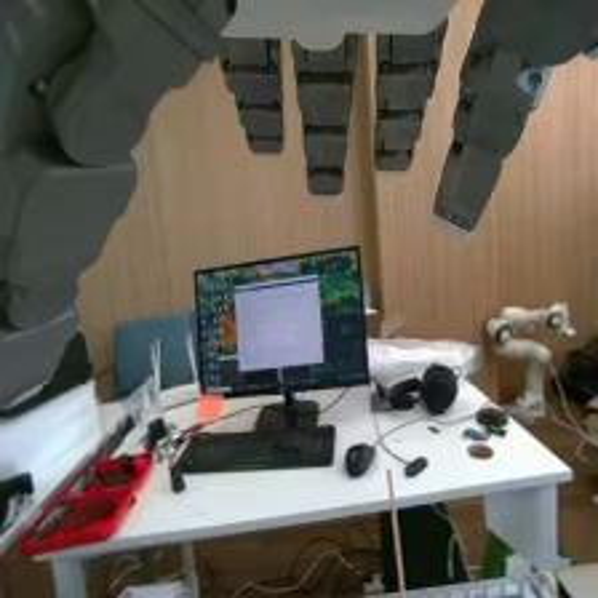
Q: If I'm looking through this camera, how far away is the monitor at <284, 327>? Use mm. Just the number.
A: 1158
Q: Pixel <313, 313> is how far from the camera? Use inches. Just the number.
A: 45.1
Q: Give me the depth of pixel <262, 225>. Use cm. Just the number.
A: 282.6
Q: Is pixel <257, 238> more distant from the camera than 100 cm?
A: Yes.
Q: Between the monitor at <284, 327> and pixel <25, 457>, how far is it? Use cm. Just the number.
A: 81.1
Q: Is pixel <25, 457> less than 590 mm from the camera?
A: No.
